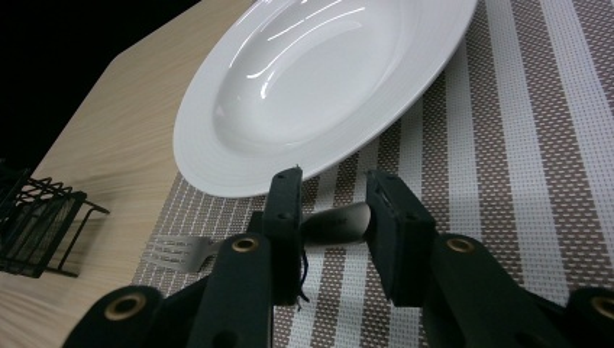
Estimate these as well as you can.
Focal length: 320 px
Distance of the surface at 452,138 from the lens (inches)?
5.8in
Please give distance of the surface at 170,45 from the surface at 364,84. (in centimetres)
43.0cm
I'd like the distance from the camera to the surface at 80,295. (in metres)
0.264m
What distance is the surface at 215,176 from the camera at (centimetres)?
17.9cm
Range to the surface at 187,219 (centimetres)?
23.3cm
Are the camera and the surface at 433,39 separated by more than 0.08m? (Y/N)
Y
